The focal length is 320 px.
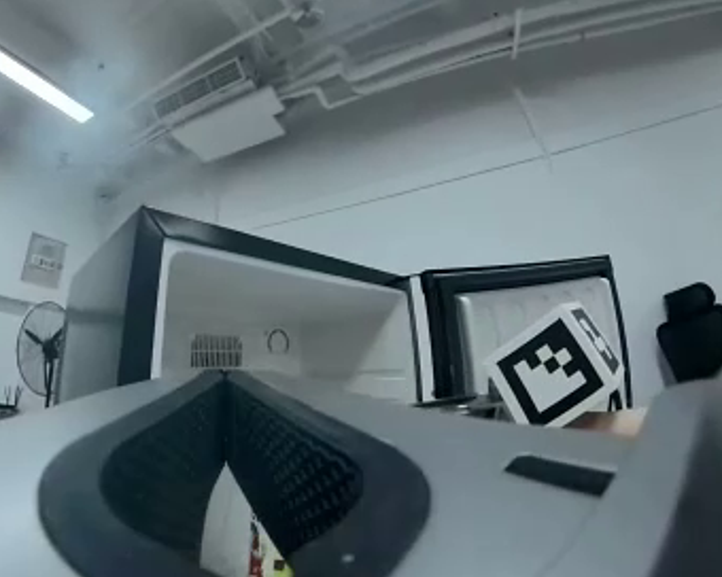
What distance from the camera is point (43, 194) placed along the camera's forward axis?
87.54 inches

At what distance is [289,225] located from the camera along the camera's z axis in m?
2.59

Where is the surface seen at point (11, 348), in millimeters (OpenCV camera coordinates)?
(-3394, 900, 2052)

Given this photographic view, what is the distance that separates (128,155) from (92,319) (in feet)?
11.74

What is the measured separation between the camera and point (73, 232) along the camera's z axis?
2.68 meters

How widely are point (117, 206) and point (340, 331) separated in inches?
159.57

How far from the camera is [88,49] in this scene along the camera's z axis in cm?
145.2

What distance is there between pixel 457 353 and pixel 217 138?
104.35 inches

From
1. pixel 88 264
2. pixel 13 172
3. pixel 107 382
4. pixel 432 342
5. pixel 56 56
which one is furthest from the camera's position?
pixel 13 172

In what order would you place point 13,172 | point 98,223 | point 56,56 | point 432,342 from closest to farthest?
1. point 432,342
2. point 56,56
3. point 13,172
4. point 98,223

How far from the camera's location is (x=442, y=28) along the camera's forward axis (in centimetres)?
230.3

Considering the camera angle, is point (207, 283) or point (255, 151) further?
point (255, 151)

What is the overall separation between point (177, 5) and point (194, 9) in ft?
0.45

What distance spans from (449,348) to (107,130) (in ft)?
11.64

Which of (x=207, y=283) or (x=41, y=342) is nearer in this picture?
(x=207, y=283)

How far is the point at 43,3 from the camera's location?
35.58 inches

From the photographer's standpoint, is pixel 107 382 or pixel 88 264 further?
pixel 88 264

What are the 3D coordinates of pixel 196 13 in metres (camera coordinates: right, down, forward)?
(-1.065, -2.039, 1.587)

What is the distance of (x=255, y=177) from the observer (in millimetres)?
2722

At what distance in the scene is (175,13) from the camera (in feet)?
4.97

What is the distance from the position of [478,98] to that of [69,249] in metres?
4.46

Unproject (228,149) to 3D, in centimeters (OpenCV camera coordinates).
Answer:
(-114.0, -124.6, 251.6)

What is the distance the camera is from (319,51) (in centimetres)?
195.1
